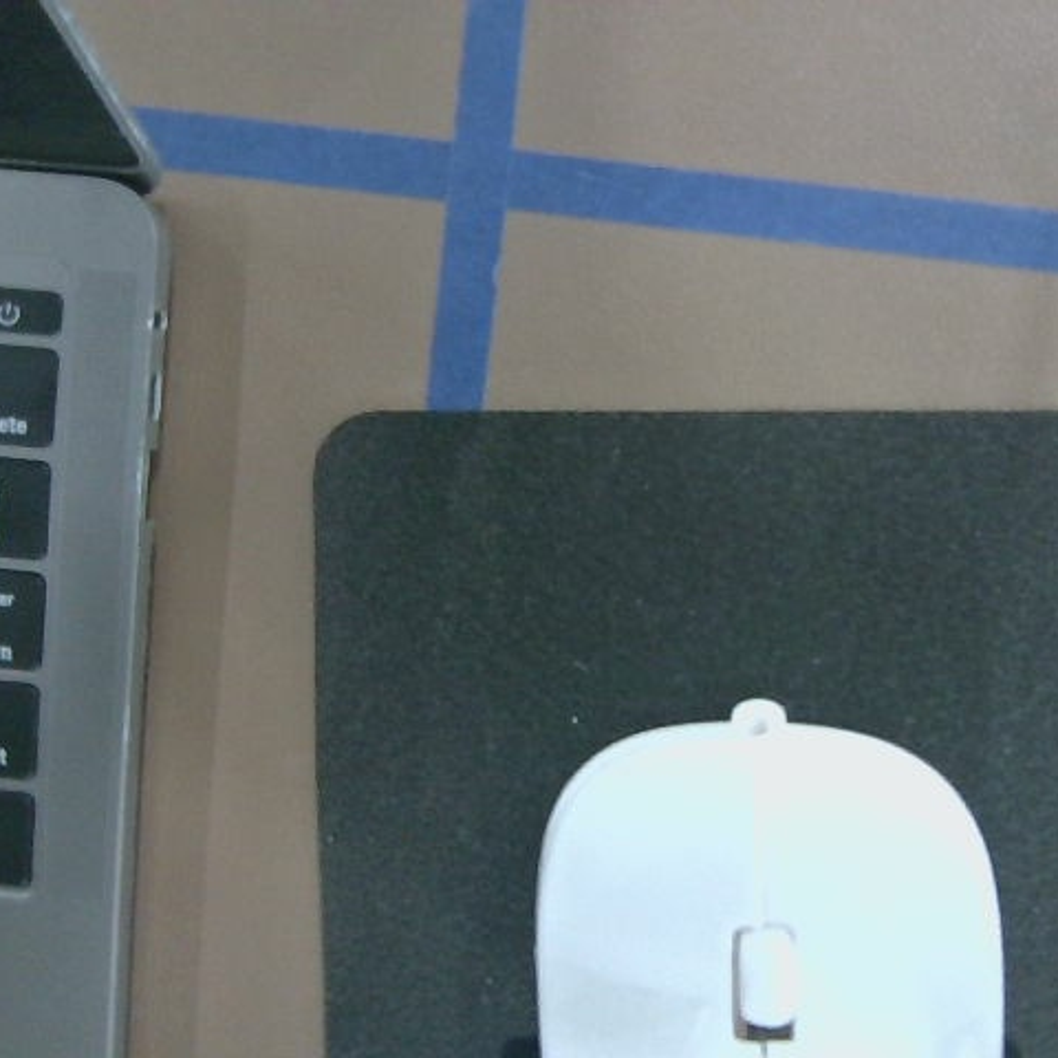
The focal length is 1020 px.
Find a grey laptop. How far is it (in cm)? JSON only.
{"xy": [73, 258], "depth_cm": 16.8}
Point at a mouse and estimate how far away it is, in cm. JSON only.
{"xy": [763, 882], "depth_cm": 14.0}
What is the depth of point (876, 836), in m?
0.14
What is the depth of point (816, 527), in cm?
17.4
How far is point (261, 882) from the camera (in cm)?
18.1
